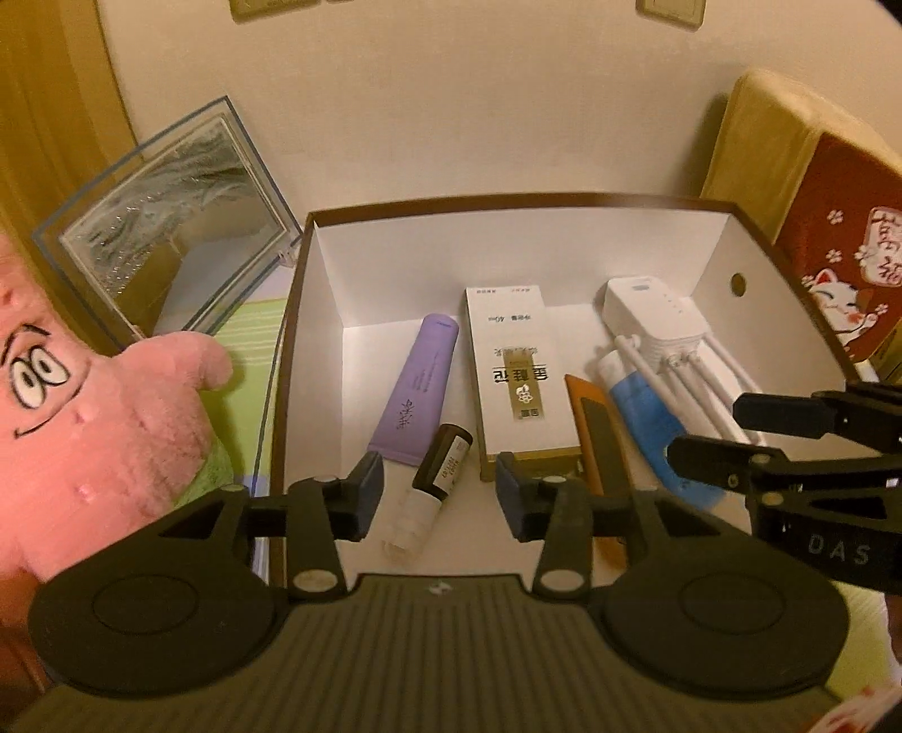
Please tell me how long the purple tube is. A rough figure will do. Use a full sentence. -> Measured end to end, the purple tube is approximately 11 centimetres.
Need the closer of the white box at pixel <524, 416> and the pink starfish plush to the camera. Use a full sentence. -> In this photo, of the white box at pixel <524, 416> and the pink starfish plush, the one closer to the camera is the pink starfish plush.
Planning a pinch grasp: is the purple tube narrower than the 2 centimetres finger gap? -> no
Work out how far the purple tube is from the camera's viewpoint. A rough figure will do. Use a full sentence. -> The scene depth at the purple tube is 28 centimetres.
